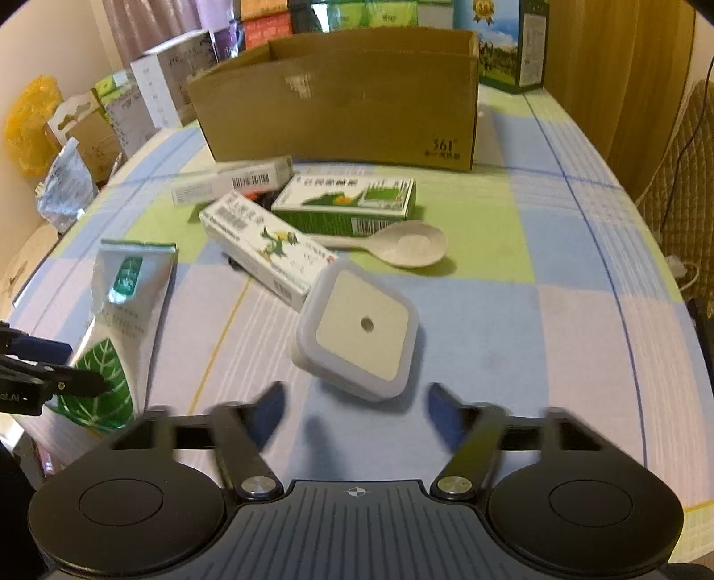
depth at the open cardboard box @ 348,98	28.5 cm
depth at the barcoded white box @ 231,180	29.4 cm
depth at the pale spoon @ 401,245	24.9 cm
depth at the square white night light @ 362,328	15.3 cm
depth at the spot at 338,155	35.2 cm
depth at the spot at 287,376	20.6 cm
